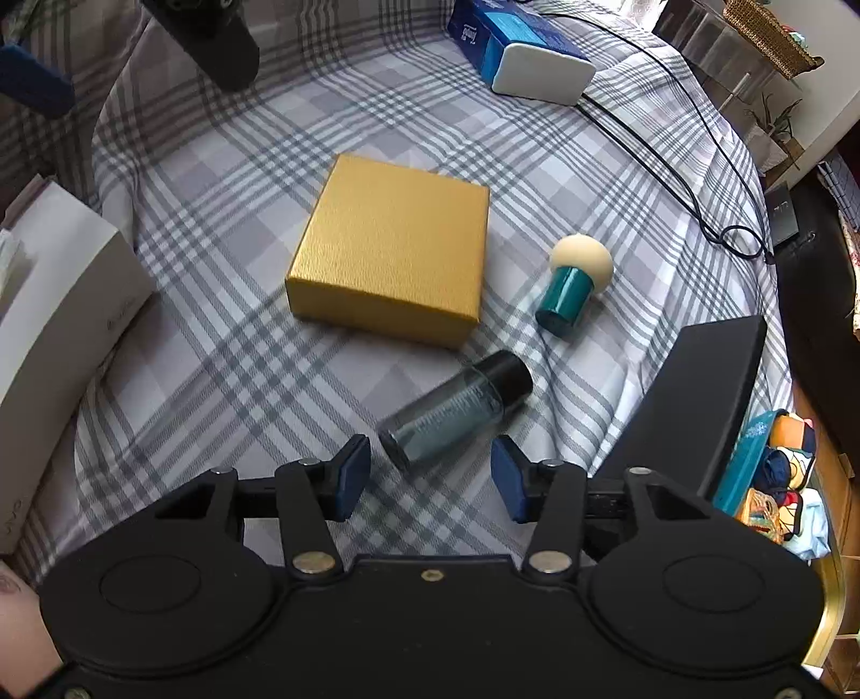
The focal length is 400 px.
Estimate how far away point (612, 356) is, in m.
0.219
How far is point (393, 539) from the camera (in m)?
0.158
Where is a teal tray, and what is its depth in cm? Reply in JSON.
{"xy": [753, 457], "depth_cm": 20.3}
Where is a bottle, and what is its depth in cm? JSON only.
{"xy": [457, 408], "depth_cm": 16.1}
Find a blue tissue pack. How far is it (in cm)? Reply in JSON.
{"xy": [515, 48], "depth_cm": 26.6}
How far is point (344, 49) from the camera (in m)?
0.284
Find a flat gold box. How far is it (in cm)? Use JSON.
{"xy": [392, 242], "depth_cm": 17.7}
